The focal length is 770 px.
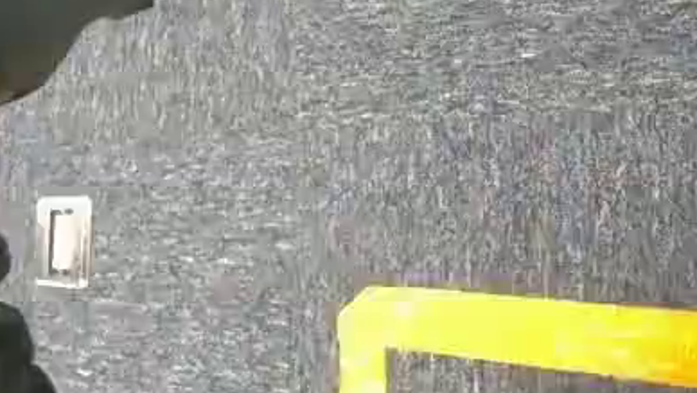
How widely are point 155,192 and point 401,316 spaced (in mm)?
142

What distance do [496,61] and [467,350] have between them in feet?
0.345

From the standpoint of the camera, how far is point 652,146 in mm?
240

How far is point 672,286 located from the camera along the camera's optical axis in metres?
0.235

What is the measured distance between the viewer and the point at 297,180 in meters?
0.329

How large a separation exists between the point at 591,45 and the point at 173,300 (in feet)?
0.721

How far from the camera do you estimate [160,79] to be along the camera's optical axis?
1.240 feet

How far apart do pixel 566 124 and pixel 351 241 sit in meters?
0.100

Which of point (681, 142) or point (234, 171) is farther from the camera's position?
point (234, 171)

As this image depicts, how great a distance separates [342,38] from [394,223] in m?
0.077

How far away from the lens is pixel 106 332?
399mm

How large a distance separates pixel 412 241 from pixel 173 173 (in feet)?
0.427

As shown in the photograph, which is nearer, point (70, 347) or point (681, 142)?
point (681, 142)

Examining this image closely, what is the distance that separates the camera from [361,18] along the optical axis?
0.305 m

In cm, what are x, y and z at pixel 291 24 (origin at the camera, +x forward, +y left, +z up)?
(32.5, 2.2, 7.1)

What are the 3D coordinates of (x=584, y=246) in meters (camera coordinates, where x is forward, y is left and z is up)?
(0.253, -0.080, -0.018)

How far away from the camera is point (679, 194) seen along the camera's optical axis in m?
0.235

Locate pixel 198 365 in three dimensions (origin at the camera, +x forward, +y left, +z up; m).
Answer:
(0.361, 0.061, -0.072)

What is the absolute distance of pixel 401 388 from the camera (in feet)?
0.975

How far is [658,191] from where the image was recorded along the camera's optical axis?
0.239m

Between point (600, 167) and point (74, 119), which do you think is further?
point (74, 119)
